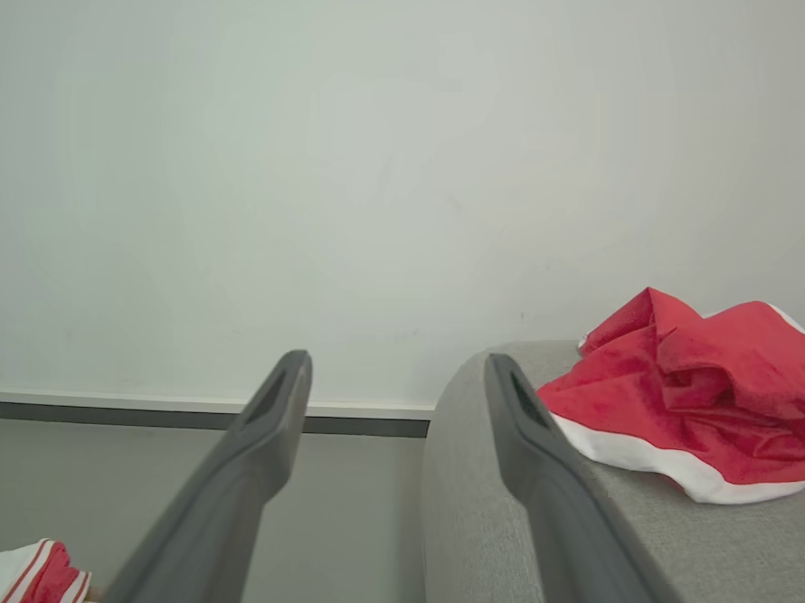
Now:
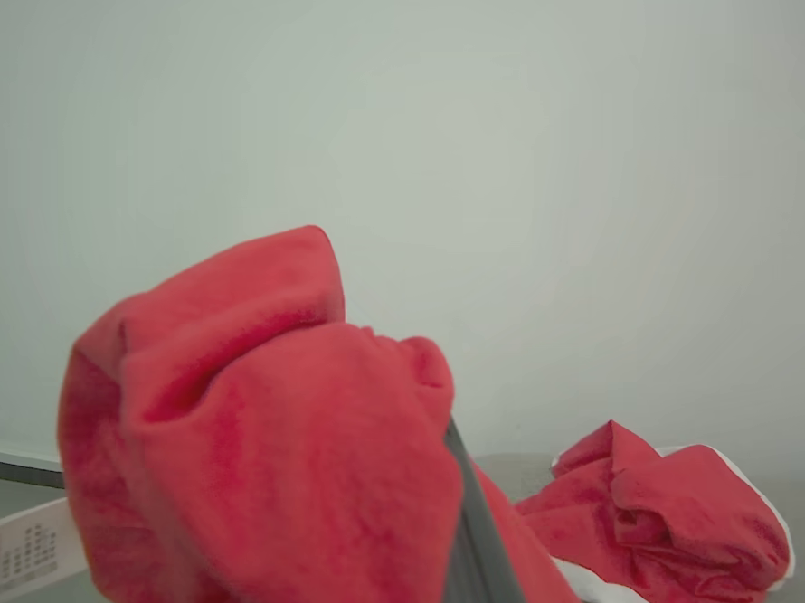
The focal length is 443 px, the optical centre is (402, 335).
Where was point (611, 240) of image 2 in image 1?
[633, 102]
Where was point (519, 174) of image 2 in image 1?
[527, 28]
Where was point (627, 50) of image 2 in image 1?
out of view
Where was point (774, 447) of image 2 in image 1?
hidden
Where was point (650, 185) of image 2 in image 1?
[677, 34]
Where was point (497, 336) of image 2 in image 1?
[508, 224]
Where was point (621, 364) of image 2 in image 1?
[641, 247]
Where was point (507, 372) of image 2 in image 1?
[519, 264]
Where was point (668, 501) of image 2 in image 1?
[730, 355]
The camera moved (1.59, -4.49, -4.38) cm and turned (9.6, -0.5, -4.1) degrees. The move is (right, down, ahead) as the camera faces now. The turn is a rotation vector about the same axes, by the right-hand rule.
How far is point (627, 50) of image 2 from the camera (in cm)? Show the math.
In image 1: out of view, so can't triangulate
Depth ≈ 60.0 cm
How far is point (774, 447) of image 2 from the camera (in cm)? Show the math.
In image 1: hidden, so can't triangulate
Depth ≈ 76.0 cm
